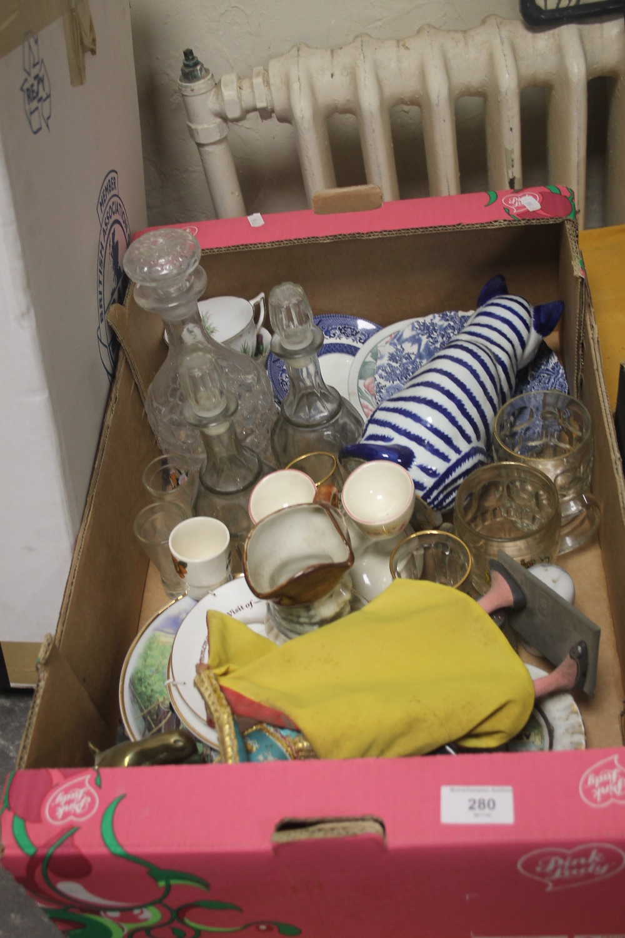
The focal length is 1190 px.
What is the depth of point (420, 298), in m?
1.100
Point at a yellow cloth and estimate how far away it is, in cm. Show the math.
Location: (384, 675)
Edge pixels: (210, 667), (530, 681)
Apparent size = √((530 - 210)² + (681 - 667)²) = 320 px
Real size ≈ 20.2 cm
Distance from the camera = focal length · real size / apparent size = 1190 · 20.2 / 320 = 75.1 cm
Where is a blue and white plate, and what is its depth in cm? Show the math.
Location: (417, 351)
Edge pixels: (351, 362), (557, 360)
Apparent size = √((557 - 351)² + (362 - 360)²) = 206 px
Real size ≈ 18.3 cm
Distance from the camera = focal length · real size / apparent size = 1190 · 18.3 / 206 = 105.7 cm
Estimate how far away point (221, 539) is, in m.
0.881
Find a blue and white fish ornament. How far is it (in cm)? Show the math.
Location: (457, 395)
Edge pixels: (405, 466), (529, 303)
Apparent size = √((529 - 405)² + (466 - 303)²) = 205 px
Real size ≈ 15.8 cm
Distance from the camera = focal length · real size / apparent size = 1190 · 15.8 / 205 = 91.7 cm
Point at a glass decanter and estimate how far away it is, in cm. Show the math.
Location: (184, 326)
Edge pixels: (148, 232), (266, 457)
Apparent size = √((266 - 148)² + (457 - 232)²) = 254 px
Real size ≈ 20.6 cm
Distance from the camera = focal length · real size / apparent size = 1190 · 20.6 / 254 = 96.5 cm
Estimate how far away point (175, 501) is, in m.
0.943
